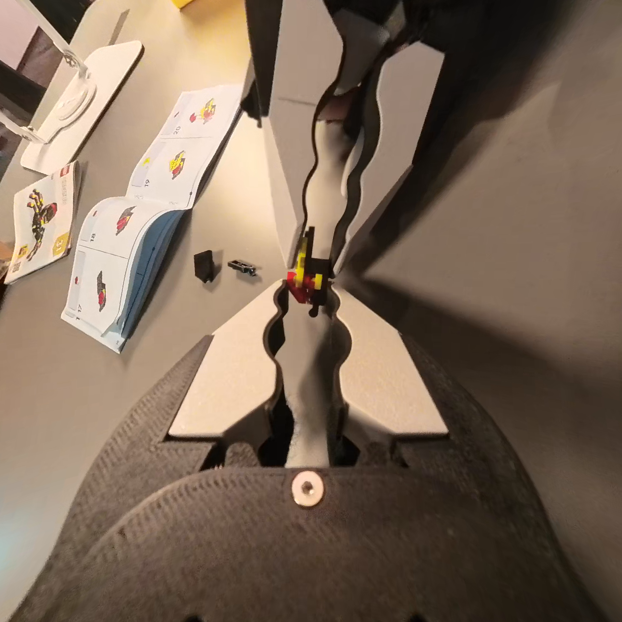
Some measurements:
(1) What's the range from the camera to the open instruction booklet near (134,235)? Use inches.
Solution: Around 7.9 in
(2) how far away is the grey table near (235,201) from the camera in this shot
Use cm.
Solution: Around 21.0 cm
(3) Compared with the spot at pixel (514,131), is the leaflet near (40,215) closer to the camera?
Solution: No
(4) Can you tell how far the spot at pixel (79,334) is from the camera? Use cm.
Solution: Around 23.4 cm
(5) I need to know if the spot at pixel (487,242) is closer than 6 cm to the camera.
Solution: No
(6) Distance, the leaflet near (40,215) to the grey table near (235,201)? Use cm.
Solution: Around 28.6 cm
